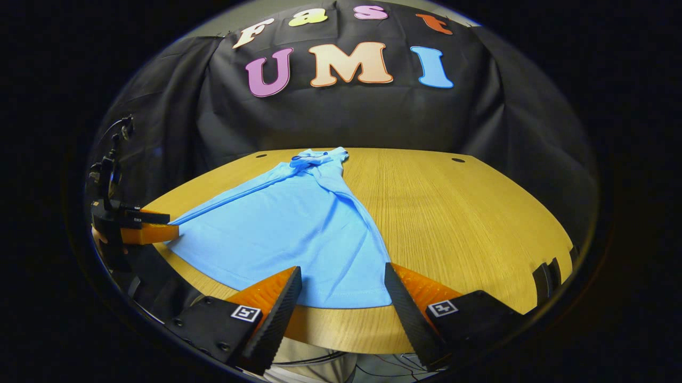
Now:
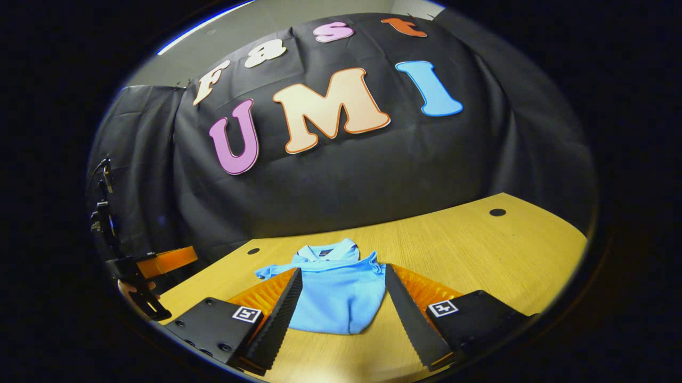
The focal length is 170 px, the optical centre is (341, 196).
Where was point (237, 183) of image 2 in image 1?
[261, 103]
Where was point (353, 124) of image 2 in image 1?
[365, 76]
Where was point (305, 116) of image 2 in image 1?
[330, 65]
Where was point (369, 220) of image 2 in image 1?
[358, 144]
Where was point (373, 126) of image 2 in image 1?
[379, 80]
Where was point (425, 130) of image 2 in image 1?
[417, 92]
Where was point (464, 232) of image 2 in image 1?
[426, 160]
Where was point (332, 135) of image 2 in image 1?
[348, 80]
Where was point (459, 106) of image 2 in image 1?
[450, 84]
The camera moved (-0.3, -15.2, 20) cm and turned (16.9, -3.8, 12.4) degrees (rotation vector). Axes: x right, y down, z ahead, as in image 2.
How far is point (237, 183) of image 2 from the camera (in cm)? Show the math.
Same point in image 1: (261, 103)
Lens distortion: too large to triangulate
Estimated depth ≈ 59.1 cm
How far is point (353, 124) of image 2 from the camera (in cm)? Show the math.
Same point in image 1: (365, 76)
Lens distortion: too large to triangulate
Estimated depth ≈ 49.5 cm
